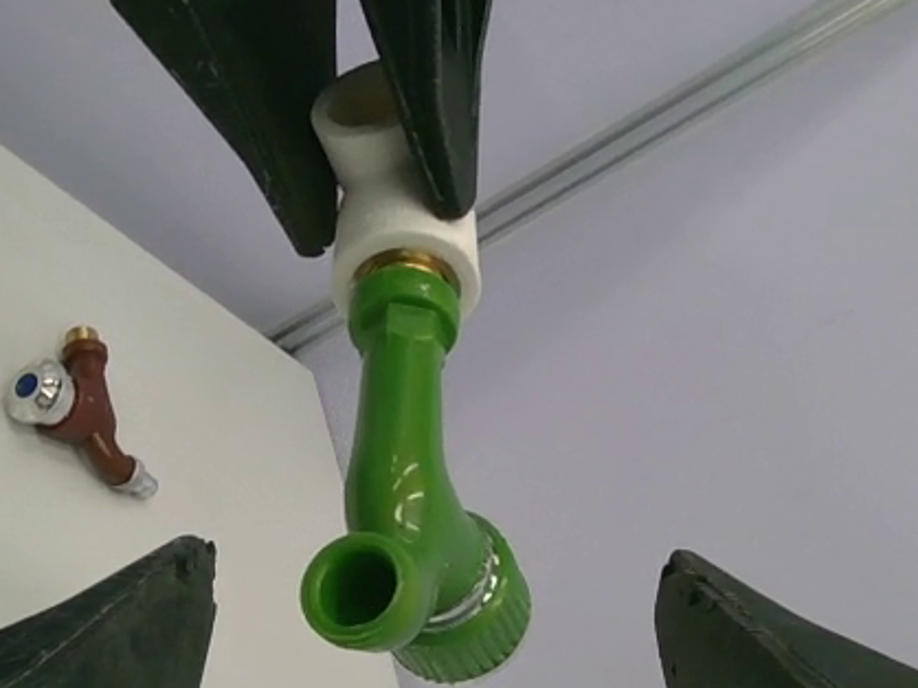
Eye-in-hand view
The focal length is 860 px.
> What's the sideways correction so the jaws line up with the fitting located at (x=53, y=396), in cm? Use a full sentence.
Laterally, the fitting located at (x=53, y=396) lies away from the gripper tips by 21.3 centimeters left.
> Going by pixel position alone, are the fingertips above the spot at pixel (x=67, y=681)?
Yes.
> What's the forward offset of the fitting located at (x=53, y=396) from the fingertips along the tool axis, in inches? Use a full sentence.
The approach-axis offset between the TCP and the fitting located at (x=53, y=396) is 9.6 inches.
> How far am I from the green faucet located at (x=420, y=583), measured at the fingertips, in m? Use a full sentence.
The distance separating the green faucet located at (x=420, y=583) from the fingertips is 0.005 meters.
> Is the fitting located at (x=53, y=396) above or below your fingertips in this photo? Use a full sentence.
The fitting located at (x=53, y=396) appears above the fingertips in the photo.
